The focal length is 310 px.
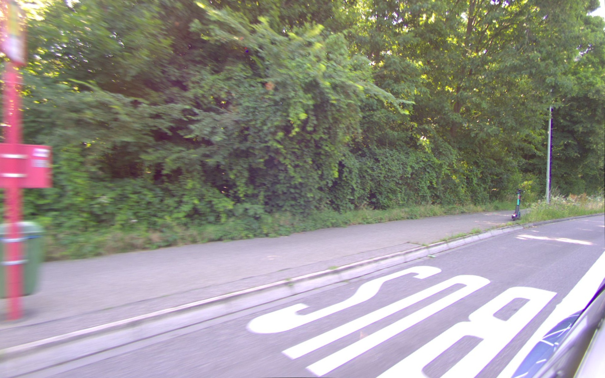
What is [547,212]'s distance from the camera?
45.3ft

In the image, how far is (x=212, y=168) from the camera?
9.15 meters

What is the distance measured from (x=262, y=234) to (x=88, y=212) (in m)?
3.80

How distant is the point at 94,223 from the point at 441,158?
563 inches

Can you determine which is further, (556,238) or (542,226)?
(542,226)

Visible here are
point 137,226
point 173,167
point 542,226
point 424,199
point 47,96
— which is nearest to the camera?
point 47,96

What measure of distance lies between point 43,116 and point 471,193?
1897cm

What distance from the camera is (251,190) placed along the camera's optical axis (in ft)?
30.4

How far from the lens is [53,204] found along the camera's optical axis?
20.1 feet

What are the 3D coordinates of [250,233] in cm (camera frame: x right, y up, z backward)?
(-120, -116, -777)

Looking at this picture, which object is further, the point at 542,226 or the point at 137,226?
the point at 542,226

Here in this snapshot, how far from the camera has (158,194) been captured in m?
7.64

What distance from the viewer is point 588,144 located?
24.2m

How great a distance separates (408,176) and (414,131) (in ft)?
8.74

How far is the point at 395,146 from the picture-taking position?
1666 centimetres

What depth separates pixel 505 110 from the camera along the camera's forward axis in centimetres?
1519

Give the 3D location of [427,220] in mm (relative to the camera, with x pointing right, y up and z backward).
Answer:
(4903, -1270, -11849)

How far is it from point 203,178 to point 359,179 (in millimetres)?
6082

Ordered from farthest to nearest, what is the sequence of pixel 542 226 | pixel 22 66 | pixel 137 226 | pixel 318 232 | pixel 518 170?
pixel 518 170, pixel 542 226, pixel 318 232, pixel 137 226, pixel 22 66

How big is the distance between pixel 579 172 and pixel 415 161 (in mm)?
23403

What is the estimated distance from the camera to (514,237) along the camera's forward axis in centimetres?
922

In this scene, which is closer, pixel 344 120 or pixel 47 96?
pixel 47 96

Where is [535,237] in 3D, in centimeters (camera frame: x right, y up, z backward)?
(704, -147, -929)
